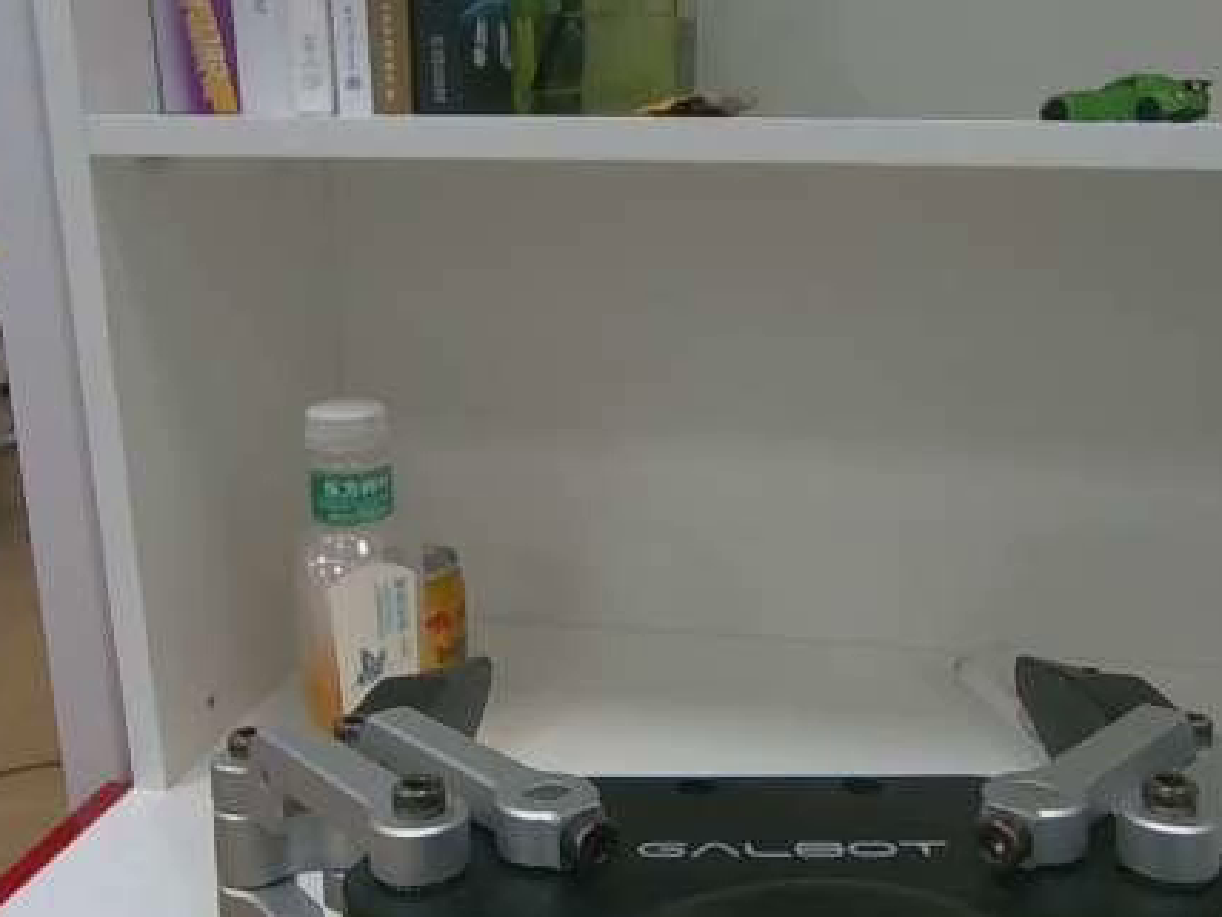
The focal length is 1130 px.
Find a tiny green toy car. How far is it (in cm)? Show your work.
Location: (1146, 92)
Opposite edges: (1052, 98), (1209, 98)
Apparent size = 1209 − 1052 = 157 px
True size ≈ 7.4 cm
Depth = focal length × true size / apparent size = 1130 × 7.4 / 157 = 53.3 cm
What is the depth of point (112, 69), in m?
0.525
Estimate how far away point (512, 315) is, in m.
0.749
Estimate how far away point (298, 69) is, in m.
0.541
